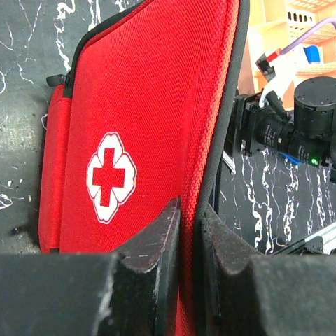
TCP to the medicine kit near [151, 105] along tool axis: 5.6 cm
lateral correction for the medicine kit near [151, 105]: Left
